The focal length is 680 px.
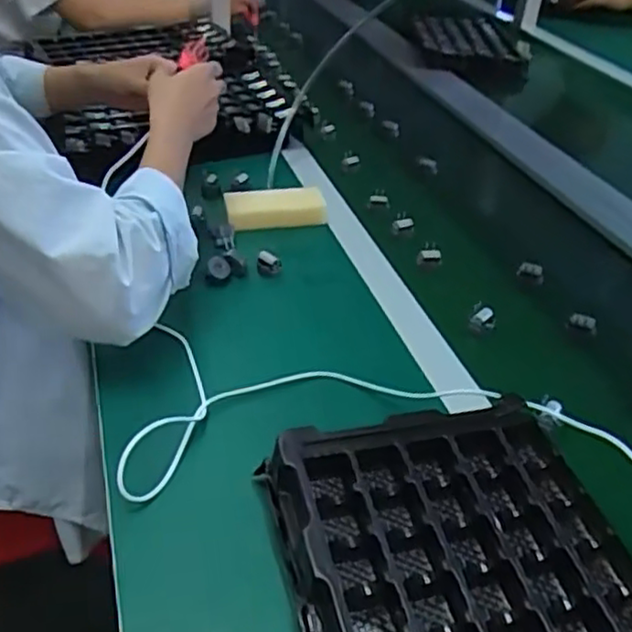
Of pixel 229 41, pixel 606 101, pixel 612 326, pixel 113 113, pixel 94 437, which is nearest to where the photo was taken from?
pixel 94 437

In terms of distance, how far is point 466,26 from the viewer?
4.784ft

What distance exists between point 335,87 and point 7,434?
770 mm

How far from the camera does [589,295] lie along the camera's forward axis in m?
1.50

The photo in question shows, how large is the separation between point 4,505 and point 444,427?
492 mm

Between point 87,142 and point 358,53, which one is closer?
point 87,142

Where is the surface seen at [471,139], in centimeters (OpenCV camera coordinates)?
(31.0, -35.4, 138.5)

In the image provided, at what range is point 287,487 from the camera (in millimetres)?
471

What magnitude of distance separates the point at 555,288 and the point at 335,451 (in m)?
1.19

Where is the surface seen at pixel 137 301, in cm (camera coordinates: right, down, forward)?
(-14.6, -1.2, 55.2)

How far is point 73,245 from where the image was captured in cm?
51.8

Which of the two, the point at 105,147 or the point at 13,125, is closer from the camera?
the point at 13,125

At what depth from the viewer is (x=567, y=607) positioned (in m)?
0.43

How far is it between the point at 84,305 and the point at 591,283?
3.974 feet

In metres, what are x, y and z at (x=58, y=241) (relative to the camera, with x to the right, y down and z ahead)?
(-0.199, -0.058, 0.516)

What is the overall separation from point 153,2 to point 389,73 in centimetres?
46.4

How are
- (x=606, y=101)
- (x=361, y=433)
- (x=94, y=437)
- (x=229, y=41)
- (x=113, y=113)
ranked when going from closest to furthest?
(x=361, y=433) < (x=94, y=437) < (x=113, y=113) < (x=229, y=41) < (x=606, y=101)

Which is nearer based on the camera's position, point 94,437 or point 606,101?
point 94,437

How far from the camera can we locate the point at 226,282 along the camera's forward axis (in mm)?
720

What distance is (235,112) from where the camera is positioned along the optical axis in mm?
955

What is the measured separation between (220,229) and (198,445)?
28.7 centimetres

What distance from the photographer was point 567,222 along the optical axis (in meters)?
1.44

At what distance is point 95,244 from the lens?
0.52 meters
